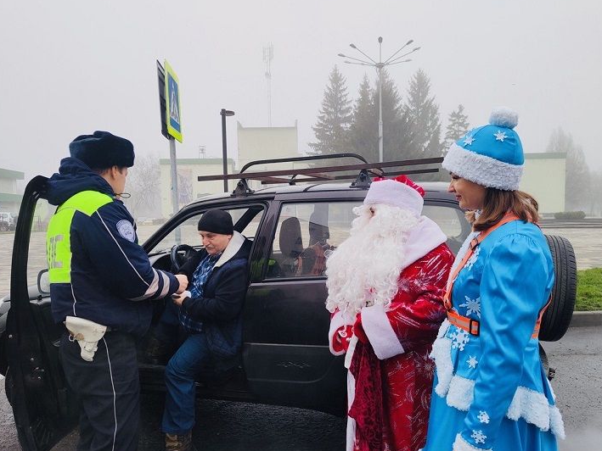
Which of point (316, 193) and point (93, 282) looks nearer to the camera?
point (93, 282)

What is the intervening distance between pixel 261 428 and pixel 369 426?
72.6 inches

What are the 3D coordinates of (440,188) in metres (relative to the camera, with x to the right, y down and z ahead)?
(0.92, -0.24, 2.79)

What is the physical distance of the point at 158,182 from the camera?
65.4 m

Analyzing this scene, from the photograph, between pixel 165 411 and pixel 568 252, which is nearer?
pixel 568 252

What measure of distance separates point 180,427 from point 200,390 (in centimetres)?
28

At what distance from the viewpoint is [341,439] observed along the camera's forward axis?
3.24 m

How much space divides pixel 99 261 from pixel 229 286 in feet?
2.75

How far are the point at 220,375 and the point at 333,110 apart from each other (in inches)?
2174

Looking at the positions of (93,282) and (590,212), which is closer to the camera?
(93,282)

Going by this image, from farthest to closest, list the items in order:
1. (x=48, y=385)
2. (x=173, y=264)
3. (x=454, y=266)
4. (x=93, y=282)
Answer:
1. (x=173, y=264)
2. (x=48, y=385)
3. (x=93, y=282)
4. (x=454, y=266)

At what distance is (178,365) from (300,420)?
4.31 ft

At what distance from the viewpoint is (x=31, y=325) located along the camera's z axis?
246 cm

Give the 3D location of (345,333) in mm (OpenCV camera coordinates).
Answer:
(214, 525, 2060)

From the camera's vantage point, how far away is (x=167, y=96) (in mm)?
5635

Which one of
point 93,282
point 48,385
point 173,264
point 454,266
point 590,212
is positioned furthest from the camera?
point 590,212

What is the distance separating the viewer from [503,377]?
126 centimetres

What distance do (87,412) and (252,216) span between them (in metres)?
1.75

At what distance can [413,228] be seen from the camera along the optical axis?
198 centimetres

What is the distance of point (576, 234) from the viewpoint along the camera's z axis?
21176 mm

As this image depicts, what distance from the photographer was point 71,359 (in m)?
2.21

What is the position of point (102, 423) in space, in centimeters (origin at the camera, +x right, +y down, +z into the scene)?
(-101, 101, 217)

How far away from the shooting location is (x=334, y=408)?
2.79 m
